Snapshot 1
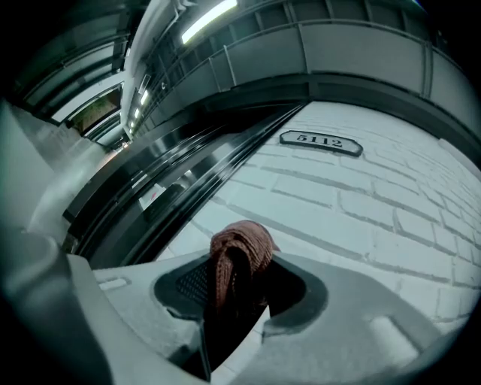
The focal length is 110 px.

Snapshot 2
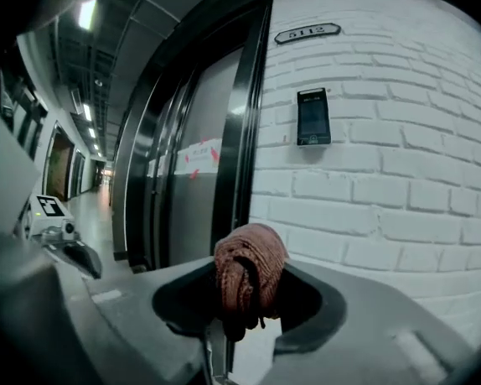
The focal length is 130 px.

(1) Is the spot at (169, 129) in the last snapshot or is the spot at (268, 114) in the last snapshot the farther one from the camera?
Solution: The spot at (169, 129) in the last snapshot.
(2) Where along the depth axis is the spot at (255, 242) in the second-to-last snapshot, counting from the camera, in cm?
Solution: ~7.8 cm.
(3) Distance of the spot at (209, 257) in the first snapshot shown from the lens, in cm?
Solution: ~8.2 cm.
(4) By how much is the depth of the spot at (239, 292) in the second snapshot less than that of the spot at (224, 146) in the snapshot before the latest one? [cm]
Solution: 25.6 cm.
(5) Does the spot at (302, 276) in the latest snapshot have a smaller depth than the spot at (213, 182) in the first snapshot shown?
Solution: Yes.
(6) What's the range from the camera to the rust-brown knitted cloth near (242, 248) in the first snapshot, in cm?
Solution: ~7.2 cm.
